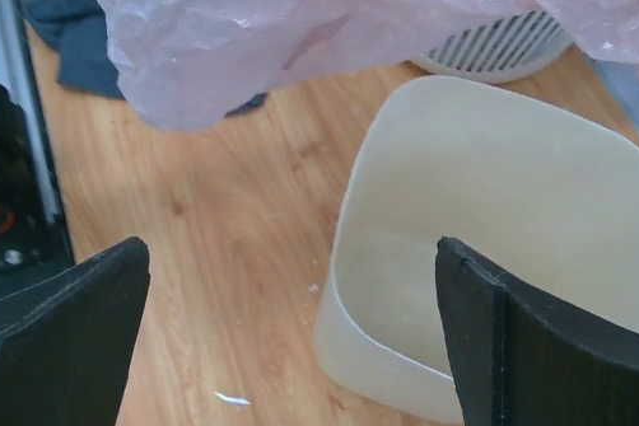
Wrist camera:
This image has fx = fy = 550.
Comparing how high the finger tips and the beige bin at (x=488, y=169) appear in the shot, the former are lower.
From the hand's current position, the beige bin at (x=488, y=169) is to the right.
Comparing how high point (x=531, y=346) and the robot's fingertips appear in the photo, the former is lower.
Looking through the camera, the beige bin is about 46 centimetres away.
